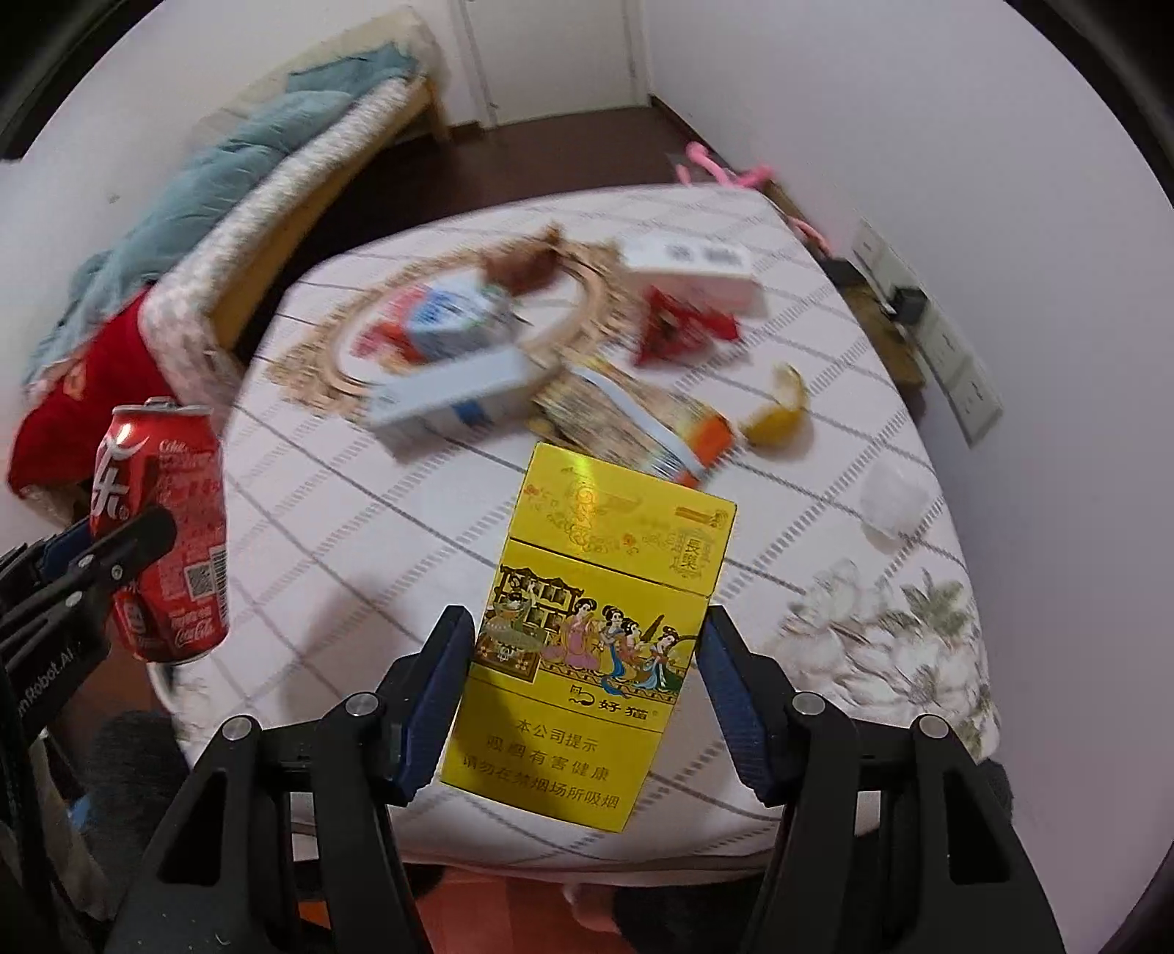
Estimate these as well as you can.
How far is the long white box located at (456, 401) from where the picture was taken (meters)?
Around 0.25 m.
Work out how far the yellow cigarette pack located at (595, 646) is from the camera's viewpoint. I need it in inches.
I'd estimate 4 in.
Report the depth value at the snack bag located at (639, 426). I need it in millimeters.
233 mm from the camera.
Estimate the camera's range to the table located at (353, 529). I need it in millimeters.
Maybe 254 mm.
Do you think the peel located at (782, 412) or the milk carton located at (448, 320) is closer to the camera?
The closer one is the peel.
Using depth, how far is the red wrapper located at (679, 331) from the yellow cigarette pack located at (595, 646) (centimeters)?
Just about 21 cm.
